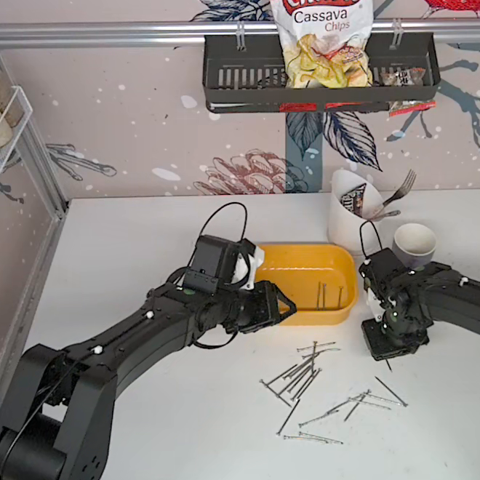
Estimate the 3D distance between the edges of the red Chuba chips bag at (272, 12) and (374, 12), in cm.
16.4
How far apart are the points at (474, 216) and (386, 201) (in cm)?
27.3
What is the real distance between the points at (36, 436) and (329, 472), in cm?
53.1
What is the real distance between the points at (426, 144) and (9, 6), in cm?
87.2
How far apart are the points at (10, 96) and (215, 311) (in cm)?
52.9
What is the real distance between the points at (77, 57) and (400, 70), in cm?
62.0
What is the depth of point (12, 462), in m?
0.47
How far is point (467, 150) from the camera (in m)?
1.21
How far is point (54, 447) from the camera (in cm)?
46.6
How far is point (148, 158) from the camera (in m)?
1.21
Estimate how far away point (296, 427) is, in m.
0.90
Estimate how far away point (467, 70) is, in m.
1.06
